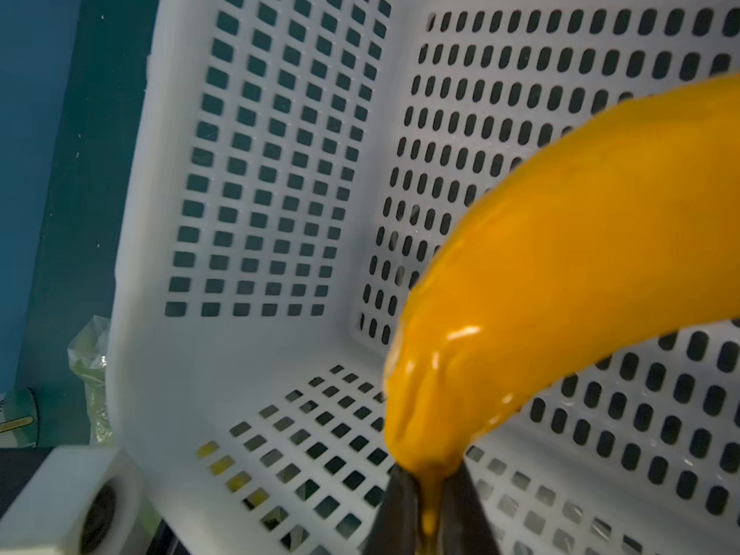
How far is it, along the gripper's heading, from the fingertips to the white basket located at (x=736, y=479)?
1.2 inches
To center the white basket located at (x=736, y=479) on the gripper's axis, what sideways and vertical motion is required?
Right by 4.4 inches and down by 1.5 inches
